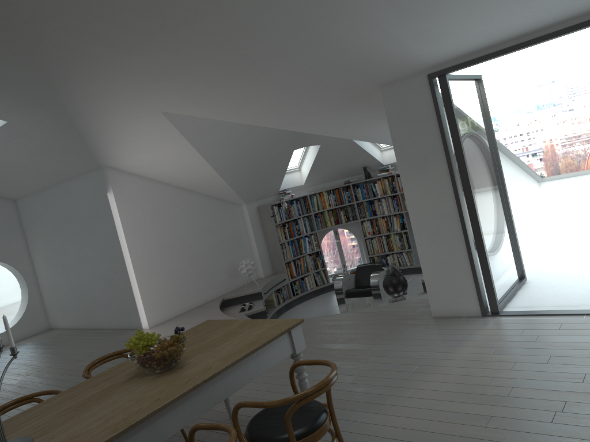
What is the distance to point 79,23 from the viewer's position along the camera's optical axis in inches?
168

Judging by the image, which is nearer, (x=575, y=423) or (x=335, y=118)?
(x=575, y=423)

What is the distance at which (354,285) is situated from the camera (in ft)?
28.6

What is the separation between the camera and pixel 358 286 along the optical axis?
865 cm

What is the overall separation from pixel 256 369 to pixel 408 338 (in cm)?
219

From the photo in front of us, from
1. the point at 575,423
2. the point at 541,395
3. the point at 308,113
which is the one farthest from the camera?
the point at 308,113

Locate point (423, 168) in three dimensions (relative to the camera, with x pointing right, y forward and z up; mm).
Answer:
(1276, 5083, 372)

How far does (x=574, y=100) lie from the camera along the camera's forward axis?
19378 mm

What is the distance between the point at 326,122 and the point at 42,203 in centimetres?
599

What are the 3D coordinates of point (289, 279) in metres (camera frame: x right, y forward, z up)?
(-0.11, 9.98, -1.45)

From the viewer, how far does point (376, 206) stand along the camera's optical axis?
10399mm

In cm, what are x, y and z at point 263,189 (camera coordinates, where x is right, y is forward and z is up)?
(-60, 980, 32)

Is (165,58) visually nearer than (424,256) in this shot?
Yes

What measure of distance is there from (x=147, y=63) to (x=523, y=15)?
3324mm

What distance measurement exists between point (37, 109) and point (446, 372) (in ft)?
17.1

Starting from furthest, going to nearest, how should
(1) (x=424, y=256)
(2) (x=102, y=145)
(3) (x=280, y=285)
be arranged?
(3) (x=280, y=285) > (2) (x=102, y=145) > (1) (x=424, y=256)

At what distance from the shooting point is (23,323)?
9.70m

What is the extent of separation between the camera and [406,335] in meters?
4.99

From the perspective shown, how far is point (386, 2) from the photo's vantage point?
3.92 m

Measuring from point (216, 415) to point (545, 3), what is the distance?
4.17 m

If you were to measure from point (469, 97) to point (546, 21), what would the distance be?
16824 mm

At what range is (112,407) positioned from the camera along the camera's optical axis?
8.93 feet

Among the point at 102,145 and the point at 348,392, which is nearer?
the point at 348,392
